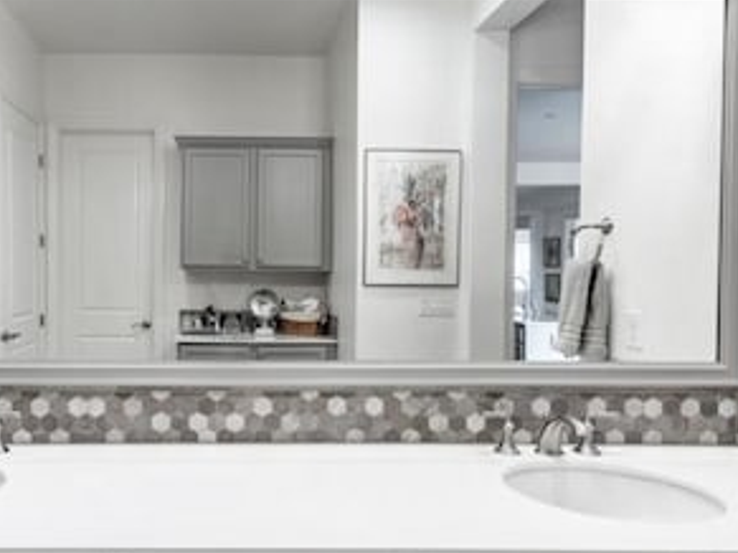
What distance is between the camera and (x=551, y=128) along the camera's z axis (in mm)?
1719

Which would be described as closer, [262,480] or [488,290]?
[262,480]

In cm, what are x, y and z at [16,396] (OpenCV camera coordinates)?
(-82, 28, 152)

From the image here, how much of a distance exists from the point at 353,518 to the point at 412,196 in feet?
2.44

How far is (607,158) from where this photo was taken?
5.79ft

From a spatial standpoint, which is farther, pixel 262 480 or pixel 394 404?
pixel 394 404

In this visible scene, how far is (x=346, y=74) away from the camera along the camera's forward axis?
64.7 inches

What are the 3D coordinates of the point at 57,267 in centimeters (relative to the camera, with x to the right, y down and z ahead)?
(-71, -2, 152)

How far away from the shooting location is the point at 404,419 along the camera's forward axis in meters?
1.71

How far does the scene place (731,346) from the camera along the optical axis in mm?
1825

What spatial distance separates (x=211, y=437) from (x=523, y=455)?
704 mm

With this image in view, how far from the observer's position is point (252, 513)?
1.22 metres

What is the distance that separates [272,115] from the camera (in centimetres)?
160

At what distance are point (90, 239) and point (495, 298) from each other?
3.09 feet

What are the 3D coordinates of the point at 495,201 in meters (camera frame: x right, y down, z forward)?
(0.27, -0.17, 1.70)

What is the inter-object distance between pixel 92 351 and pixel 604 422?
3.96 ft

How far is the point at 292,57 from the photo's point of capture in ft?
5.31

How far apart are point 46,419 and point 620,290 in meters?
1.36

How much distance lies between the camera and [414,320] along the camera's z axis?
1701 mm

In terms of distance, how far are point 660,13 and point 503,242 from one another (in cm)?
64

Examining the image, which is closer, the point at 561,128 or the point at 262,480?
the point at 262,480
